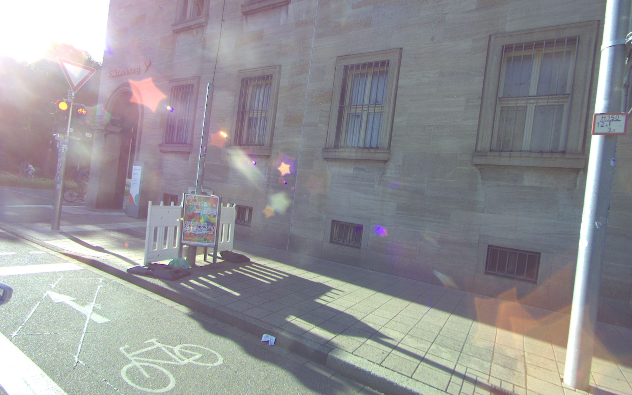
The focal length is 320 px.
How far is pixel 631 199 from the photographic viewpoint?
5.02 m

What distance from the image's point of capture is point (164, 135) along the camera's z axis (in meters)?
11.3

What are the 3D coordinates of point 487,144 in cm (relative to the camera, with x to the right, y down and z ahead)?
(320, -112, 612)

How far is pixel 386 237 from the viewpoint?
7.06 meters

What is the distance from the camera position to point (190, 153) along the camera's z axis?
1056 cm

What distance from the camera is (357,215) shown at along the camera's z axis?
7413mm

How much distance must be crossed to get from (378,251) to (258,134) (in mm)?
4873

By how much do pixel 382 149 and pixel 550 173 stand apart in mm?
3091

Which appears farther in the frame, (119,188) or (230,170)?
(119,188)

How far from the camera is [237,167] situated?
9.50 meters

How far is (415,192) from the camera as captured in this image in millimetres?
6796

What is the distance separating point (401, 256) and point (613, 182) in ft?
13.6

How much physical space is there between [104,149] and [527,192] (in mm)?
15047

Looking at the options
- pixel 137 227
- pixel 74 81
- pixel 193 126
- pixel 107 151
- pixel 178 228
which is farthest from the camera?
pixel 107 151

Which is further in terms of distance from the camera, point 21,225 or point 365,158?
point 21,225

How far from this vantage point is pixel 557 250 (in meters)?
5.52

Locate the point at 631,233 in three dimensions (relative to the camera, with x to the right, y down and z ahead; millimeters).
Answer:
(4882, 409, 5055)

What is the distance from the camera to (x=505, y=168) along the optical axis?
5918 mm

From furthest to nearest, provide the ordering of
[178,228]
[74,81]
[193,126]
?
[193,126] > [74,81] > [178,228]

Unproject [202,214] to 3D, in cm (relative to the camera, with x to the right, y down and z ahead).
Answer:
(-205, 14, 579)

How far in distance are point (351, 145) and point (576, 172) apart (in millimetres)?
4389

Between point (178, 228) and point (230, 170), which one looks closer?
point (178, 228)

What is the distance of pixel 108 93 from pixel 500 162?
1482cm
